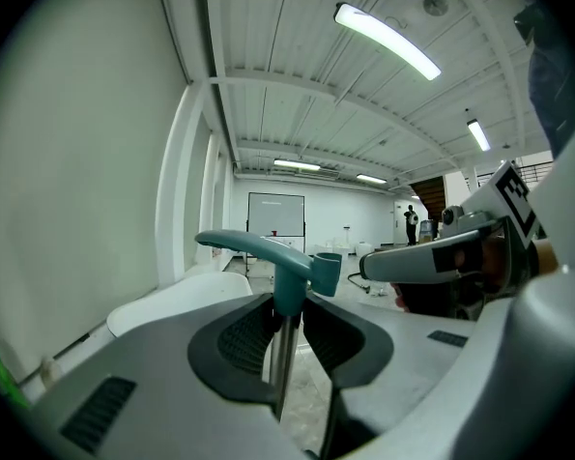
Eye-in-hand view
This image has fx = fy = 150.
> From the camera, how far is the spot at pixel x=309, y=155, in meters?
3.23
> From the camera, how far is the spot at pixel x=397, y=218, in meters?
4.95
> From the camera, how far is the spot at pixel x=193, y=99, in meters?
1.02
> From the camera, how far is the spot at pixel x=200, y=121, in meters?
1.53
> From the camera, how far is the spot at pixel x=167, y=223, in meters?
1.06
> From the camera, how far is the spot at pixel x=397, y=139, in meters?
2.40
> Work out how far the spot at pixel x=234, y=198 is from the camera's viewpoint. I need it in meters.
4.32
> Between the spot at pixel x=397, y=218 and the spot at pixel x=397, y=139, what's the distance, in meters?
3.54
